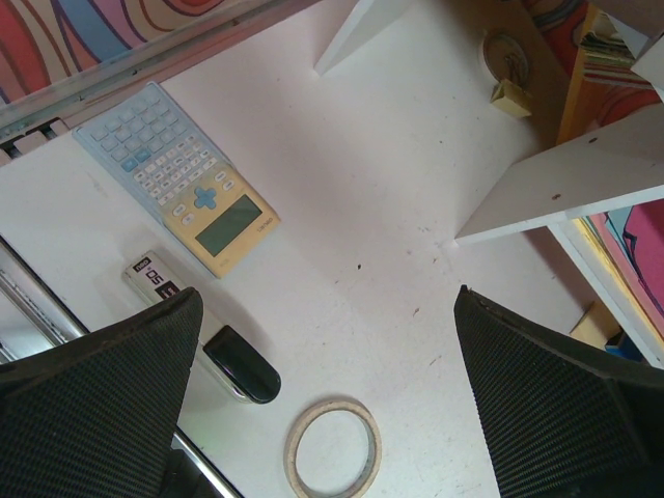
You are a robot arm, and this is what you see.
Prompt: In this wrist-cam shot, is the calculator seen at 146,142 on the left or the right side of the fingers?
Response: That's left.

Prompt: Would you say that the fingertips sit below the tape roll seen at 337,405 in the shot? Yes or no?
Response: No.

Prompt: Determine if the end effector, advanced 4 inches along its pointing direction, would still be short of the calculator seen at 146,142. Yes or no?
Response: Yes

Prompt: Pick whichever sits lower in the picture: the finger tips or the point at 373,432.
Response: The point at 373,432 is lower in the picture.

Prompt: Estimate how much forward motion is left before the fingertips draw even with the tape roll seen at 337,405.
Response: Still 5 centimeters.

